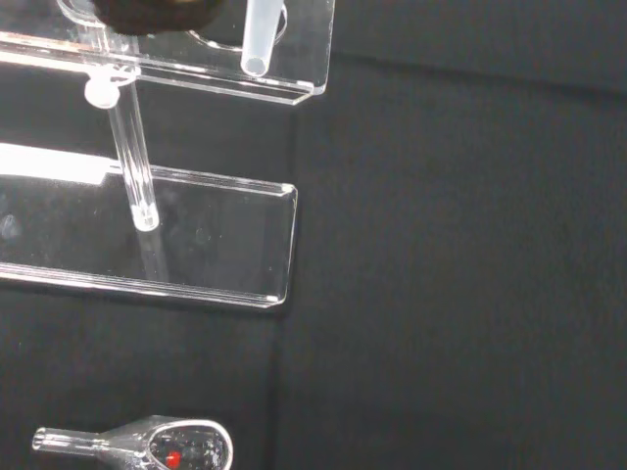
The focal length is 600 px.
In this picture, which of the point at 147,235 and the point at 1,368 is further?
the point at 147,235

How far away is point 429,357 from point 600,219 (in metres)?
0.195

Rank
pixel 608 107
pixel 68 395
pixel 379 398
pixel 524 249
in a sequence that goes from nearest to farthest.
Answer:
pixel 68 395 → pixel 379 398 → pixel 524 249 → pixel 608 107

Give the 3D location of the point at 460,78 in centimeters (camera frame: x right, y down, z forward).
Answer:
(13.0, -14.2, 54.1)

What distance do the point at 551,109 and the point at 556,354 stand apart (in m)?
0.236

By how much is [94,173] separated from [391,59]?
27.7cm

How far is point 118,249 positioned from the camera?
40.1 cm

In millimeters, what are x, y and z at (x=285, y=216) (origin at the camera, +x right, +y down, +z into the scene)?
(-22, -14, 434)

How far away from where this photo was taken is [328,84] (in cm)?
51.3

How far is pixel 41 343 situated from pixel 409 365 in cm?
22.7

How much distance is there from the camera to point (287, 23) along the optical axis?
0.262 meters

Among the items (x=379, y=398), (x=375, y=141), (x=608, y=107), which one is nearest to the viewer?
(x=379, y=398)

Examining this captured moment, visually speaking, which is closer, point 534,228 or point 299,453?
point 299,453

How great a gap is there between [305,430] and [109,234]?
0.184 m

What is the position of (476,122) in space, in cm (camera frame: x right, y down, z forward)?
(13.7, -9.7, 51.4)

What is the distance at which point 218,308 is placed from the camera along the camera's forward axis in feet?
1.279

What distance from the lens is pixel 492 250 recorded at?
446mm

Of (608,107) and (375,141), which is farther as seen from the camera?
(608,107)

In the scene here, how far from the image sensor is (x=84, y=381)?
35.4 centimetres

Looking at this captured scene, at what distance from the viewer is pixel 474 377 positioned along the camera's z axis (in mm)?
391

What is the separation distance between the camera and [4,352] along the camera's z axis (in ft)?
1.169

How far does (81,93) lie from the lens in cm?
46.9

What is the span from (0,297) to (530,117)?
0.436 metres
